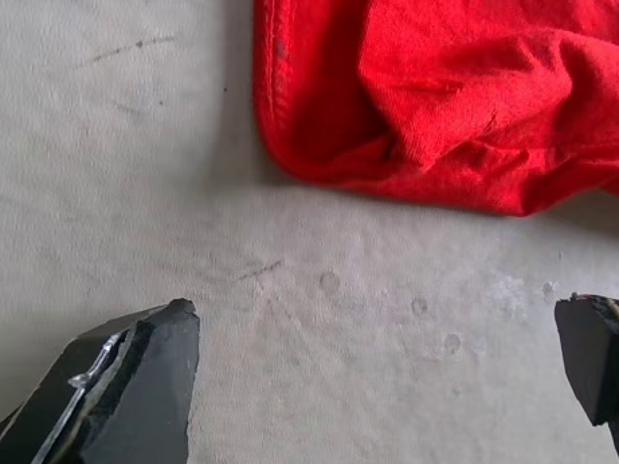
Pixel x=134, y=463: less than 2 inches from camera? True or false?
false

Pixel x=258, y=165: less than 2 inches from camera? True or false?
false

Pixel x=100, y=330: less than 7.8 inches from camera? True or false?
true

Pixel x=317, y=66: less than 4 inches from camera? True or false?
false

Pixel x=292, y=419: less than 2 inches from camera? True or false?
false

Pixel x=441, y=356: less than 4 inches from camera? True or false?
false

